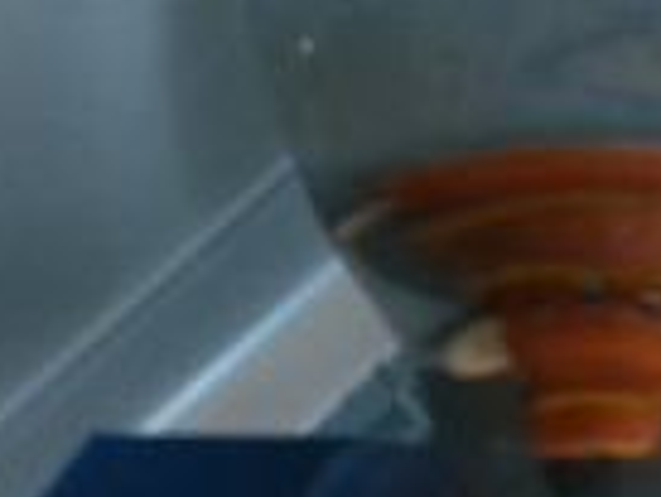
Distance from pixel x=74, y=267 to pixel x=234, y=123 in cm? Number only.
1.8
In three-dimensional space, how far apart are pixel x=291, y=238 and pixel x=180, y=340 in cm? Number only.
1.3
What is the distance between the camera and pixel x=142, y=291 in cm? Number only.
12.8
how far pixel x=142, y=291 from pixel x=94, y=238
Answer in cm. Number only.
0.6
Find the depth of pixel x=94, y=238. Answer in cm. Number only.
12.8
